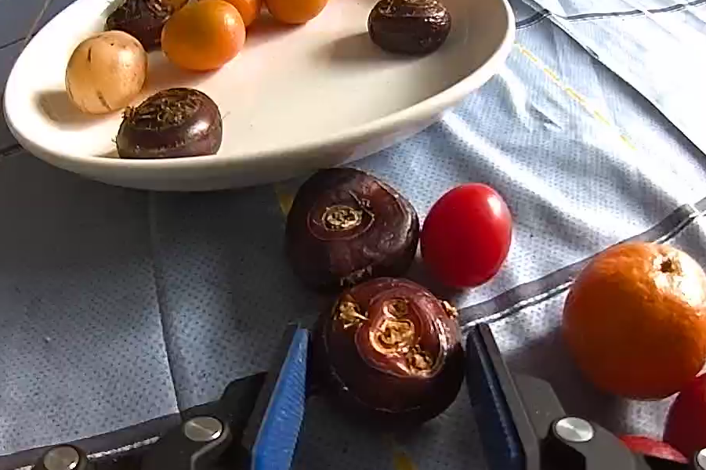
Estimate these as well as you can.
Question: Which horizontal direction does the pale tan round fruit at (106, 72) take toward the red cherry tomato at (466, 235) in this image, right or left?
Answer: Right.

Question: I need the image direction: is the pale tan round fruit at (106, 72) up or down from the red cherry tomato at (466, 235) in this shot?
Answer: Up.

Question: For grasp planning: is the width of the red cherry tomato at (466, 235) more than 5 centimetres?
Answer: No.

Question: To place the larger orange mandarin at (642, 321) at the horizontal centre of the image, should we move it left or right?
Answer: Left.

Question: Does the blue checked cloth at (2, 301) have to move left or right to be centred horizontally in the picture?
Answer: Right.

